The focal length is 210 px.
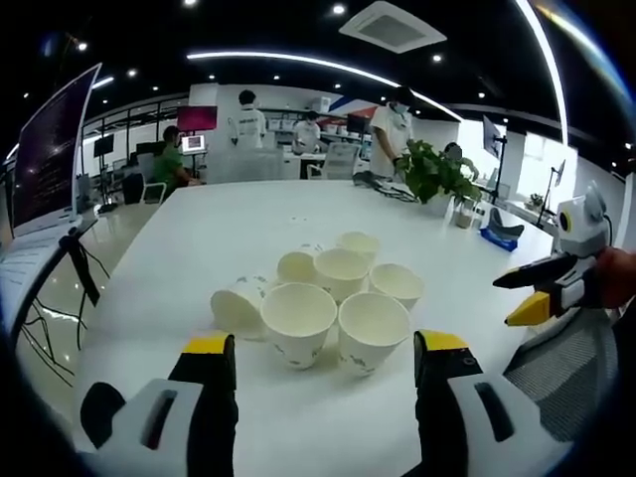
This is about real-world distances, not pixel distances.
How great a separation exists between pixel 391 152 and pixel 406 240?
4.285ft

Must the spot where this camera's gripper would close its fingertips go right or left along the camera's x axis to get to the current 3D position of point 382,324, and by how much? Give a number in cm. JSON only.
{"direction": "right", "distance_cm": 6.0}

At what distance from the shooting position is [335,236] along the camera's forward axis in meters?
0.536

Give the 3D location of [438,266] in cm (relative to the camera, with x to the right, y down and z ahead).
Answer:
(27.1, 6.6, 44.1)

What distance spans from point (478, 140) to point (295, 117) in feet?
15.310

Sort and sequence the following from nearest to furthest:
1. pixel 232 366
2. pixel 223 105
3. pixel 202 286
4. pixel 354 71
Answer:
pixel 232 366, pixel 202 286, pixel 354 71, pixel 223 105

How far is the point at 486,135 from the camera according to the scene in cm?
139.4

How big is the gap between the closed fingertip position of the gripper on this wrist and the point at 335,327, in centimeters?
16.4

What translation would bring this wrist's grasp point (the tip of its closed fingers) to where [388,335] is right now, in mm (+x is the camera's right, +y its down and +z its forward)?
(64, 41, 55)

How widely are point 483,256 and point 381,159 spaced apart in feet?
4.652

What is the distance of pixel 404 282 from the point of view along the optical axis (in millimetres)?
256

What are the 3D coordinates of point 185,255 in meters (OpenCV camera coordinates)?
(-0.298, 0.037, 0.384)

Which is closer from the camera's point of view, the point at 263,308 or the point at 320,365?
the point at 263,308

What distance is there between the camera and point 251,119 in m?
1.902

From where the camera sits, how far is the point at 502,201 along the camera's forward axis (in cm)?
262.0

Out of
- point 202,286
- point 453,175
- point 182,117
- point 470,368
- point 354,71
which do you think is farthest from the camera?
point 354,71

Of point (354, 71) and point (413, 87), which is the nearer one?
point (354, 71)

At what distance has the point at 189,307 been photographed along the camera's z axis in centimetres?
26.2

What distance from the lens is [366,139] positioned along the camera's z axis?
14.523 feet

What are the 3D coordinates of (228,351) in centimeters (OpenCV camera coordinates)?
(-4.6, 5.4, 8.3)

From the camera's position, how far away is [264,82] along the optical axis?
369.3 centimetres

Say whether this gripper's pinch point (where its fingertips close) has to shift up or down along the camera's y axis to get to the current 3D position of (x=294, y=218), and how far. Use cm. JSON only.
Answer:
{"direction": "up", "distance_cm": 11.2}

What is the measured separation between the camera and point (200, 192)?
83.4 cm

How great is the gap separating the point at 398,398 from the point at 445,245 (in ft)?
1.623

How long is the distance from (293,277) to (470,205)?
2.573 feet

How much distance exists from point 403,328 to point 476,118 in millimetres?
6312

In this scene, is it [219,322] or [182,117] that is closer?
[219,322]
